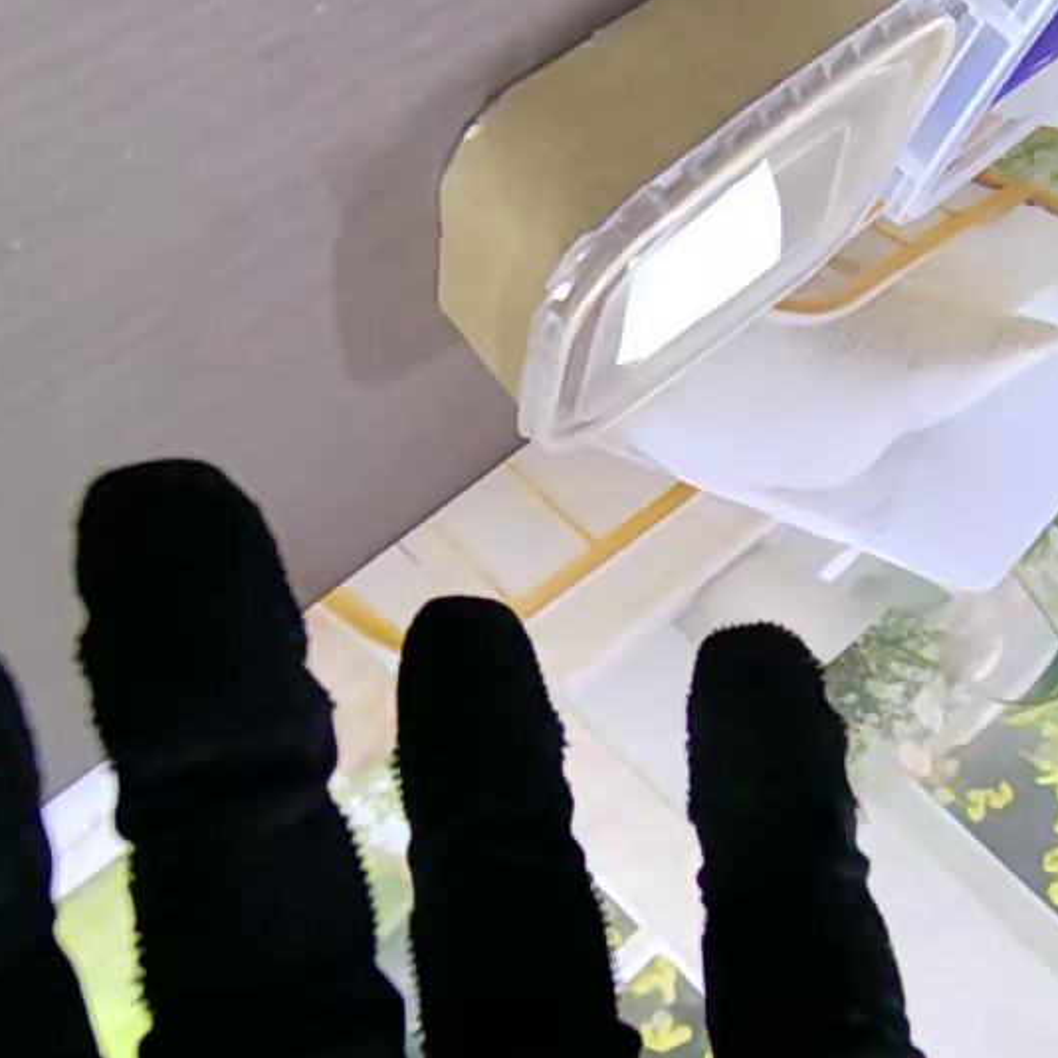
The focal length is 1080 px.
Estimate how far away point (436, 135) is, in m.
0.29
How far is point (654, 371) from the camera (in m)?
0.39
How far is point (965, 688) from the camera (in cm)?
48.8
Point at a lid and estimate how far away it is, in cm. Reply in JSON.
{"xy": [799, 145], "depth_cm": 32.5}
